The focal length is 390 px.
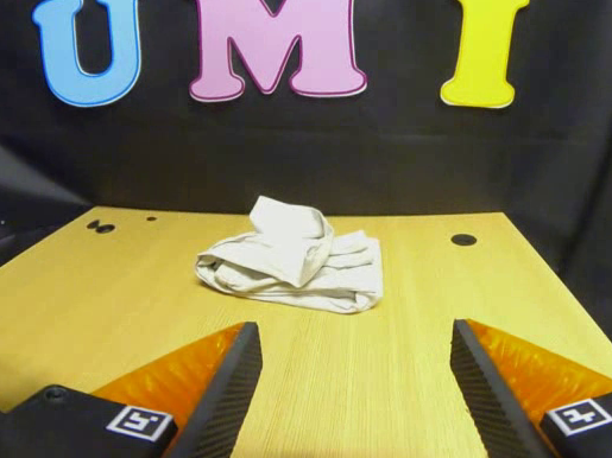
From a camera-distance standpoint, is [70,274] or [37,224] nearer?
[70,274]

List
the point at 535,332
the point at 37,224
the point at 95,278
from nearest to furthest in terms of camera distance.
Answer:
the point at 535,332 → the point at 95,278 → the point at 37,224

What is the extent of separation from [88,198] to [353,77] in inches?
12.97

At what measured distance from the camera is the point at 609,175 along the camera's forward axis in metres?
0.29

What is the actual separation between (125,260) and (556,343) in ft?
1.10

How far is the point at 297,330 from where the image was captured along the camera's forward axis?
0.764 feet

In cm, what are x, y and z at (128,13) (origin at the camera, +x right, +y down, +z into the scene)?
(-15.4, -19.0, 24.0)

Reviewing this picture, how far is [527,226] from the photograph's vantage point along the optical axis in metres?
0.36

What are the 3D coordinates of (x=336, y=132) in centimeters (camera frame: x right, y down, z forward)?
(2.6, -9.4, 31.4)

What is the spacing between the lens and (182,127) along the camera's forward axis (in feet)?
1.02

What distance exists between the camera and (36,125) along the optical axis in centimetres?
31.0

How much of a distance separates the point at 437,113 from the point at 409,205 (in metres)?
0.11

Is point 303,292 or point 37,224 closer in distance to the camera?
point 303,292

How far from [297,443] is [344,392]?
1.67 inches

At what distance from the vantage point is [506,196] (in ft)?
1.15

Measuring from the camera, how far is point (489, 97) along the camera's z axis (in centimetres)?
28.7

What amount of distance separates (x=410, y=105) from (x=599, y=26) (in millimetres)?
215

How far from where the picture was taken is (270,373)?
0.20 meters

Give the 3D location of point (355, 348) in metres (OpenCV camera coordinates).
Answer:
(0.028, 0.081, 0.215)

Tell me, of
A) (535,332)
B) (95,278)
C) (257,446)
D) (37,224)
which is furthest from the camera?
(37,224)

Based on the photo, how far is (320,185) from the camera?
354 mm

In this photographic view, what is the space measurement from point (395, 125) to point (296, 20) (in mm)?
131
